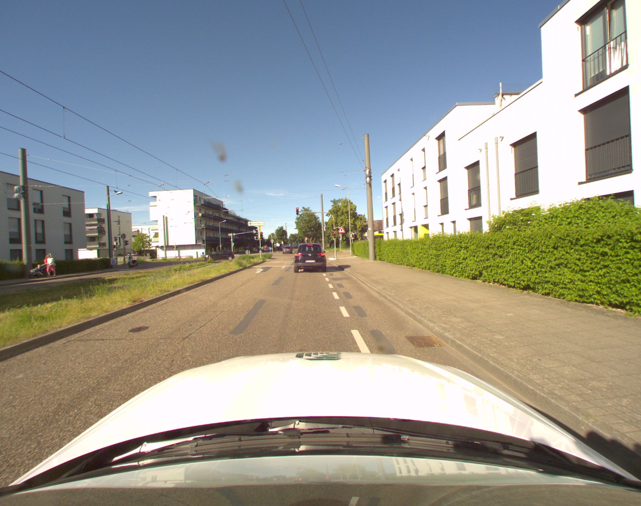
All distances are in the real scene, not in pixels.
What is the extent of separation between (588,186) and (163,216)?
7393 centimetres

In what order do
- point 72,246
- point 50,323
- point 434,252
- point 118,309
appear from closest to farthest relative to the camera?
point 50,323, point 118,309, point 434,252, point 72,246

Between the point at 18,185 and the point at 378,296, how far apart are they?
3423 cm

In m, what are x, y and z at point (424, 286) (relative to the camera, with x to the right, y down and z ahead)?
(3.24, 1.01, 8.82)

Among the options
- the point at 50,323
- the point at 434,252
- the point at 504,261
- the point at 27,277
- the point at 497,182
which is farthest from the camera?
the point at 27,277

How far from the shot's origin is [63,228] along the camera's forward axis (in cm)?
2929

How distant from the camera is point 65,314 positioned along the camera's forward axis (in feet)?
19.4

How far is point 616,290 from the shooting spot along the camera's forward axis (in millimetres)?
4990

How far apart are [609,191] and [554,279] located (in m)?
4.76

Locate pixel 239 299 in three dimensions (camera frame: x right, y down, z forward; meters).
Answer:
(-2.30, 1.30, 7.90)

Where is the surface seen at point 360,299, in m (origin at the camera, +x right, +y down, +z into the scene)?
(1.13, 1.26, 7.89)

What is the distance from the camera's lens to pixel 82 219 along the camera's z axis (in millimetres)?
31783

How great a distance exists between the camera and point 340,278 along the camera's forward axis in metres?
12.6

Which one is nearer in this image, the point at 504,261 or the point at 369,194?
the point at 504,261

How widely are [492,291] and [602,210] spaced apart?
116 inches

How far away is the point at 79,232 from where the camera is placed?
31.3 meters

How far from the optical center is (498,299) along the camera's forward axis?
21.1 feet

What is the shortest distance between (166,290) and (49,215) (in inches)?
1160

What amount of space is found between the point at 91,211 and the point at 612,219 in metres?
88.2

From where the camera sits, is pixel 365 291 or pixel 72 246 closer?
pixel 365 291

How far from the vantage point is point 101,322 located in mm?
5688

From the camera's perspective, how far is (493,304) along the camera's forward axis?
5.98 meters

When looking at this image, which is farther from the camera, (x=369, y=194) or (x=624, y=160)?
(x=369, y=194)
